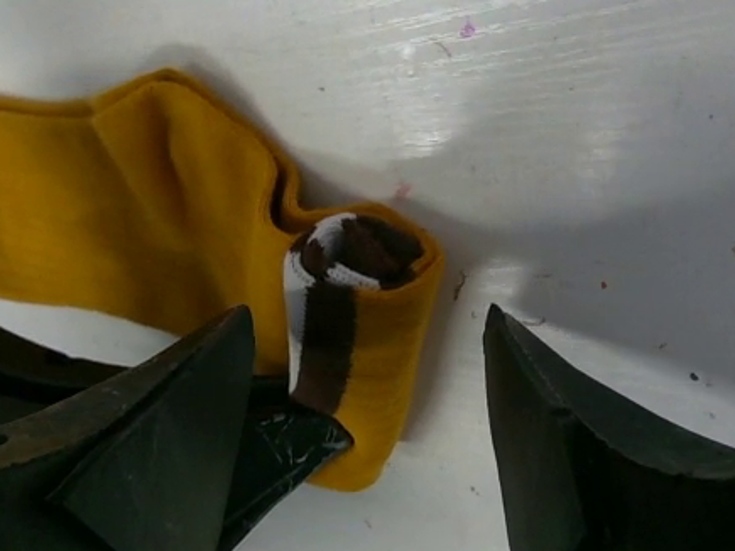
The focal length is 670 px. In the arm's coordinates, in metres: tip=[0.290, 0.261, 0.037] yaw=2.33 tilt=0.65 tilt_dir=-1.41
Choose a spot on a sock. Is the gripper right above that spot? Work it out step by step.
Sock: at (134, 201)
Spot straight below the gripper: (366, 327)
Error right in the picture ≈ -0.098 m
Error up in the picture ≈ 0.000 m
Picture right, in the arm's axes = (cos(yaw), sin(yaw)) = (cos(2.33), sin(2.33)) = (-0.688, 0.725)
Picture up, in the arm's axes = (-sin(yaw), cos(yaw)) = (-0.725, -0.688)
Move = error right * picture right + error up * picture up = -0.098 * (-0.688, 0.725) + 0.000 * (-0.725, -0.688) = (0.067, -0.071) m
Goal = tip + move = (0.290, 0.261) + (0.067, -0.071) = (0.357, 0.190) m
Distance to move = sqrt(0.067^2 + (-0.071)^2) = 0.098 m
Lined up (within 0.02 m)? 0.098 >= 0.02, so no
